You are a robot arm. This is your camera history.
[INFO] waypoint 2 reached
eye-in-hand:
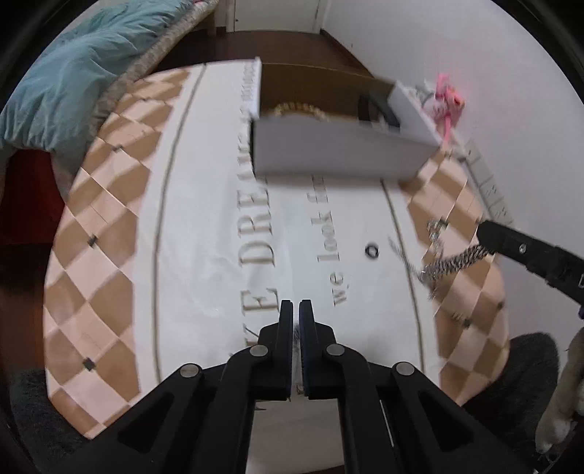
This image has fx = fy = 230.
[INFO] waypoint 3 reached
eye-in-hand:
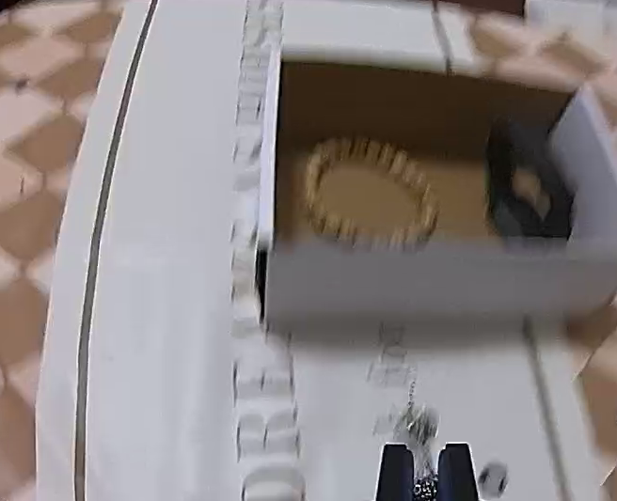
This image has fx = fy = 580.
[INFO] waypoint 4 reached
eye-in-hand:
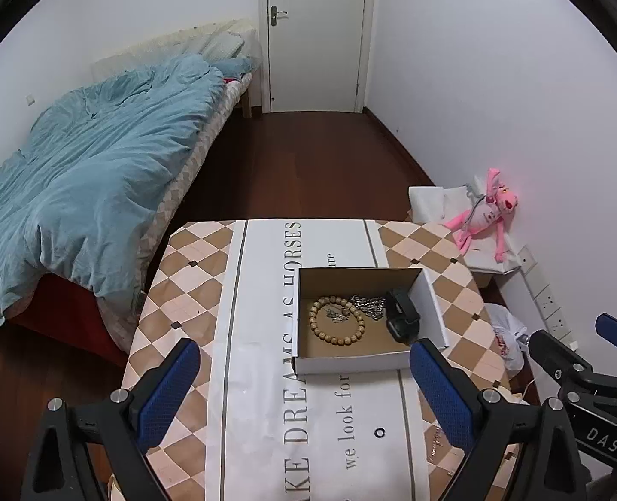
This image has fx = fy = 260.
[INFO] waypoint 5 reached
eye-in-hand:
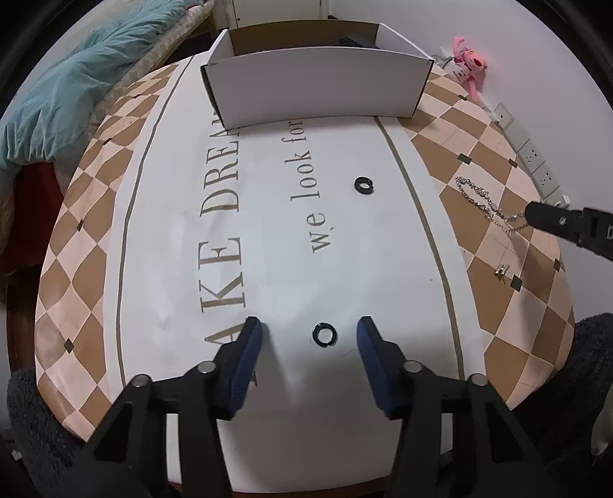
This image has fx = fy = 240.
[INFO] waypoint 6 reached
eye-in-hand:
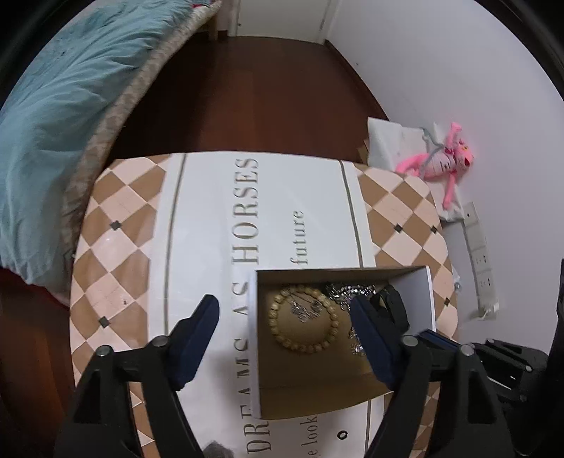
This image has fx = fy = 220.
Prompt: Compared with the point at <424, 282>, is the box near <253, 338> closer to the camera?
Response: yep

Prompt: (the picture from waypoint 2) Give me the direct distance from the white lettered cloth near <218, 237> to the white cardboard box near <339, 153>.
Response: Roughly 5.0 in in a straight line.

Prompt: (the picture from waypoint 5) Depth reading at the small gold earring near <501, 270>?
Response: I'd estimate 5.3 in.

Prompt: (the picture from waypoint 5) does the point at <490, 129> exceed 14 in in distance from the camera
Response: nope

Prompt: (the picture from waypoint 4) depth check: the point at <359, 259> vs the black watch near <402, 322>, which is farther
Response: It would be the point at <359, 259>.

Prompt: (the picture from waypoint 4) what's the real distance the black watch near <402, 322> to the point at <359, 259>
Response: Close to 5.3 in.

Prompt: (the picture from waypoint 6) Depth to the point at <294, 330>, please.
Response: Roughly 8.3 in from the viewpoint.

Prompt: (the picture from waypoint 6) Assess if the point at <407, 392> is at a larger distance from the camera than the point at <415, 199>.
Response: nope

